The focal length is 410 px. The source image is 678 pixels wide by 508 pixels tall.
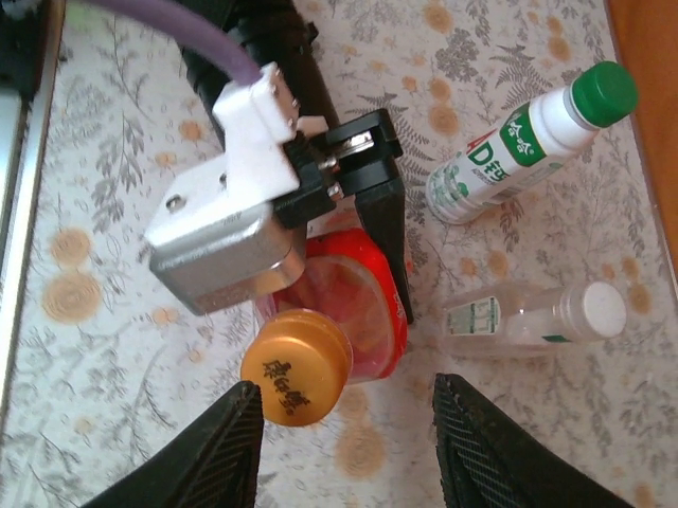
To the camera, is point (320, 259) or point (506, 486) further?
point (320, 259)

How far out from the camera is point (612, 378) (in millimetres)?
464

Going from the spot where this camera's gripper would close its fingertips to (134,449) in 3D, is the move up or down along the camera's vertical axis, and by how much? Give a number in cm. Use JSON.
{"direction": "down", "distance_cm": 11.0}

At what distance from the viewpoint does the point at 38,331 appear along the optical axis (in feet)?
0.99

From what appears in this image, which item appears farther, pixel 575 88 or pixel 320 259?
pixel 575 88

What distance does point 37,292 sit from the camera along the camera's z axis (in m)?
0.31

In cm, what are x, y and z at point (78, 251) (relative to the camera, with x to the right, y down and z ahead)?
(-20.8, -0.5, 32.4)

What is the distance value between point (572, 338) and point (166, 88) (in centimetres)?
39.8

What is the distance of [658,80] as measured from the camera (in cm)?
60.2

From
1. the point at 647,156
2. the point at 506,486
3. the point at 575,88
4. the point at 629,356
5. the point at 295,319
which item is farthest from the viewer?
the point at 647,156

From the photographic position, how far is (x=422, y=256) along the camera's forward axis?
42.4 cm

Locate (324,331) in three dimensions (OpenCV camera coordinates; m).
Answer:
(-0.005, 0.022, 0.121)

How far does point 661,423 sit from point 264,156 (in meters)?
0.58

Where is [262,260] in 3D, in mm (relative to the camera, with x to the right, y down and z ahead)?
(-22, 1, 118)

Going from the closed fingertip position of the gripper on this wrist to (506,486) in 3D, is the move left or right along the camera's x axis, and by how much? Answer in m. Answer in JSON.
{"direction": "right", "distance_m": 0.021}

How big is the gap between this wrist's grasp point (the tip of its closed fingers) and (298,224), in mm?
50

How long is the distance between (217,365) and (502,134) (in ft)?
0.97

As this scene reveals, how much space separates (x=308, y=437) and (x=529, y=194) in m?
0.37

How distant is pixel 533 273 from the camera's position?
1.524 ft

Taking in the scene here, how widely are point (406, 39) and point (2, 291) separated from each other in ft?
1.55

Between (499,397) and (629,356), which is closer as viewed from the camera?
(499,397)

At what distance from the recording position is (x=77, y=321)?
313mm

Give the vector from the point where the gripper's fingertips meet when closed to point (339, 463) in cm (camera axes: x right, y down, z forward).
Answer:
(-0.3, 14.2, 25.2)

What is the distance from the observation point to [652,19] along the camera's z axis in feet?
2.02

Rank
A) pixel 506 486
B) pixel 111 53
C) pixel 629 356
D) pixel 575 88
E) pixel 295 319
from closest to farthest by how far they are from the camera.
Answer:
1. pixel 506 486
2. pixel 295 319
3. pixel 575 88
4. pixel 111 53
5. pixel 629 356

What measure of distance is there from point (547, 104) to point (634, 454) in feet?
1.31

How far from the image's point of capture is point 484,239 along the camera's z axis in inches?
17.88
